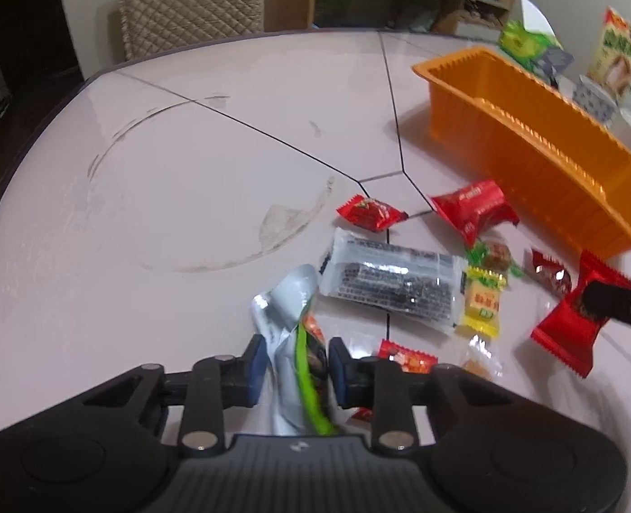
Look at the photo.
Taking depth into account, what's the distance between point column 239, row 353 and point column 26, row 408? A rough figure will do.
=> Best guess: 150 mm.
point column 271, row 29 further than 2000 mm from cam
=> No
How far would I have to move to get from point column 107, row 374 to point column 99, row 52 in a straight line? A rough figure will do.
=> ~1300 mm
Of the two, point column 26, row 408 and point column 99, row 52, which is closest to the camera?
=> That's point column 26, row 408.
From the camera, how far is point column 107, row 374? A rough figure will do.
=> Estimated at 159 mm.
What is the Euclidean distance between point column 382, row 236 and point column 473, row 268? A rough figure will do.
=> Roughly 68 mm.
